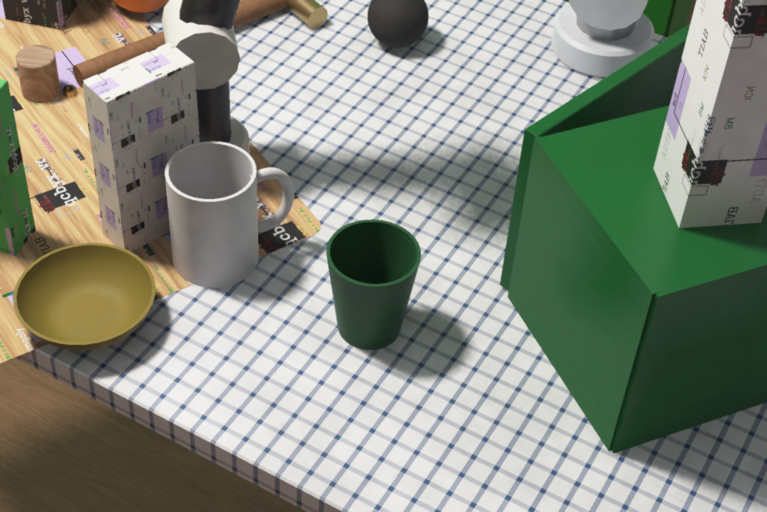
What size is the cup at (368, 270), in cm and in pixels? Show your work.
Real size ≈ 11.0 cm
Edge pixels: (348, 342), (383, 220)
Size in pixels = √((383 − 348)² + (342 − 220)²) = 127 px
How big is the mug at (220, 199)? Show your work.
Real size ≈ 12.7 cm
Edge pixels: (180, 276), (246, 153)
Size in pixels = √((246 − 180)² + (276 − 153)²) = 140 px
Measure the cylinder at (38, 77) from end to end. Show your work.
Real size ≈ 5.8 cm
Edge pixels: (33, 44), (43, 102)
Size in pixels = √((43 − 33)² + (102 − 44)²) = 59 px
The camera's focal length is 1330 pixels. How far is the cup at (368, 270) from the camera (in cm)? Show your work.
Distance from the camera = focal length × real size ÷ size in pixels = 1330 × 11.0 ÷ 127 = 115.2 cm
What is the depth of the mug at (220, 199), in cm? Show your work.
Distance from the camera = focal length × real size ÷ size in pixels = 1330 × 12.7 ÷ 140 = 120.7 cm
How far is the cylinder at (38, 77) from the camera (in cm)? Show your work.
Distance from the camera = focal length × real size ÷ size in pixels = 1330 × 5.8 ÷ 59 = 130.7 cm
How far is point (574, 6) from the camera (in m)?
1.396
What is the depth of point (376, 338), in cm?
113.5
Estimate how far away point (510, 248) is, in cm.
117.0
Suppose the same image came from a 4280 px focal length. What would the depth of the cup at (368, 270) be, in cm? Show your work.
Distance from the camera = focal length × real size ÷ size in pixels = 4280 × 11.0 ÷ 127 = 370.7 cm
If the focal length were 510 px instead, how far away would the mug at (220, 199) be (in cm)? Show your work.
Distance from the camera = focal length × real size ÷ size in pixels = 510 × 12.7 ÷ 140 = 46.3 cm
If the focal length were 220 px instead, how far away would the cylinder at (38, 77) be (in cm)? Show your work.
Distance from the camera = focal length × real size ÷ size in pixels = 220 × 5.8 ÷ 59 = 21.6 cm
